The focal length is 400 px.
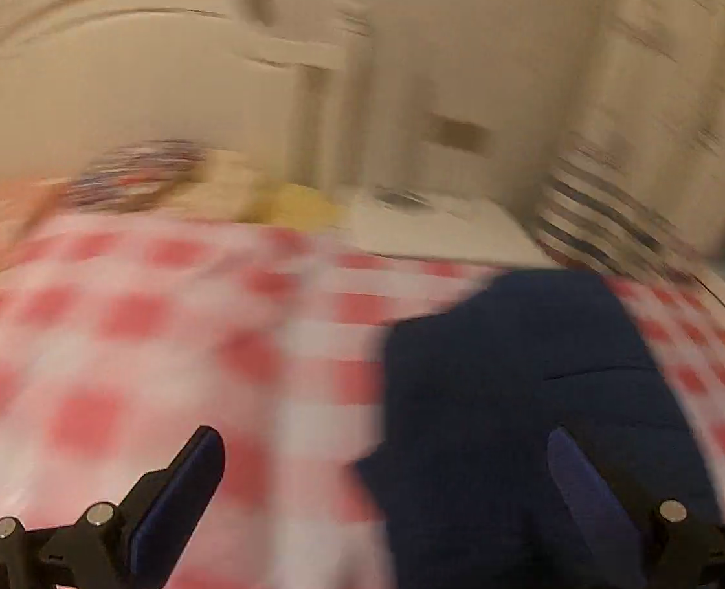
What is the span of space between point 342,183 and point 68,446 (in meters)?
1.077

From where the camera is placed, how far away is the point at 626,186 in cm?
87.9

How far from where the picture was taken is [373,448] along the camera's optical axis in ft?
1.019

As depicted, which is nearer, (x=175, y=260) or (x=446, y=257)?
(x=175, y=260)

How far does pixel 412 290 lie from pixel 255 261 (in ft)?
0.649

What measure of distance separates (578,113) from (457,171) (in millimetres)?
458

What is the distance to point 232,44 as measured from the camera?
0.897 metres

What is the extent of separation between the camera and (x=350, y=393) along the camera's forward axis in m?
0.360

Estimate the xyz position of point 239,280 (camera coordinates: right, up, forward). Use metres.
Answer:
(-0.131, 0.016, 0.414)

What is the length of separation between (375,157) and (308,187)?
0.220m

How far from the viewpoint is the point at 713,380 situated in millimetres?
425

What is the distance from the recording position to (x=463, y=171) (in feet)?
4.017

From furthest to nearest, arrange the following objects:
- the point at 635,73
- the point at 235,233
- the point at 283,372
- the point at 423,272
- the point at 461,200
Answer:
the point at 461,200 > the point at 635,73 > the point at 423,272 > the point at 235,233 > the point at 283,372

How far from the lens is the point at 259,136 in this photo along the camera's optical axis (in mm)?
1066

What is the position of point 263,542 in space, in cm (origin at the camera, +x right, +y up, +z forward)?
(-7.0, -16.6, 22.8)

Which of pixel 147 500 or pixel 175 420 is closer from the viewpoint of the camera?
pixel 147 500

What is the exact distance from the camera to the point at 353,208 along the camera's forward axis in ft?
3.551

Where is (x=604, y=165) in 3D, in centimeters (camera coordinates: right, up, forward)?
(64.3, 36.0, 89.6)

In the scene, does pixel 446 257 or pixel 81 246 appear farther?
pixel 446 257

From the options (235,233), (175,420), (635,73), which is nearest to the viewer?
(175,420)

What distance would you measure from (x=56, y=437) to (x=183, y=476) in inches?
8.84

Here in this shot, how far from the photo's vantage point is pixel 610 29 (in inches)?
30.74

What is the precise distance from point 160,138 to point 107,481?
1.097 metres
